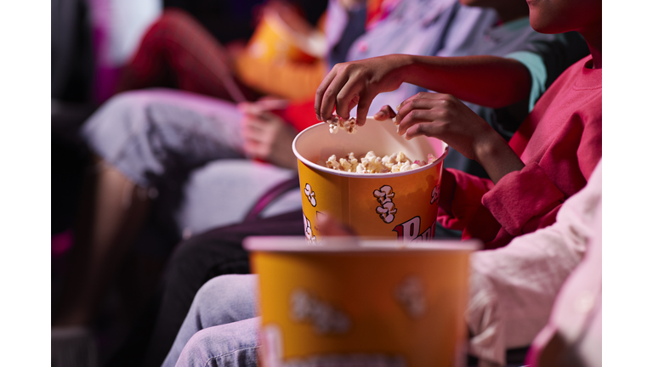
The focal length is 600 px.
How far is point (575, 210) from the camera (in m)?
0.654
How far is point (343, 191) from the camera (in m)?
0.733
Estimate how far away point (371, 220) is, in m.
0.749
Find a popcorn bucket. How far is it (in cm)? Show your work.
Location: (369, 190)
Opposite edges: (298, 163), (437, 199)
Size in pixels = √((437 − 298)² + (199 − 163)²) = 144 px
Real size ≈ 18.0 cm
Depth = focal length × real size / size in pixels = 600 × 18.0 / 144 = 75.0 cm
